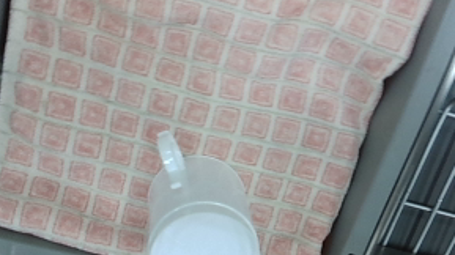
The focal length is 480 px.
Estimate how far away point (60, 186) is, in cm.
34.9
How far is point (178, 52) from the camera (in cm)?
32.1
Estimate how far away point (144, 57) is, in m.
0.321
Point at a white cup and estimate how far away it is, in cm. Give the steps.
Position in the image: (203, 244)
Endpoints: (151, 221), (251, 221)
Size in pixels = 251 - 151 = 100 px
True size ≈ 5.9 cm
Depth = focal length · true size / size in pixels = 480 · 5.9 / 100 = 28.3 cm
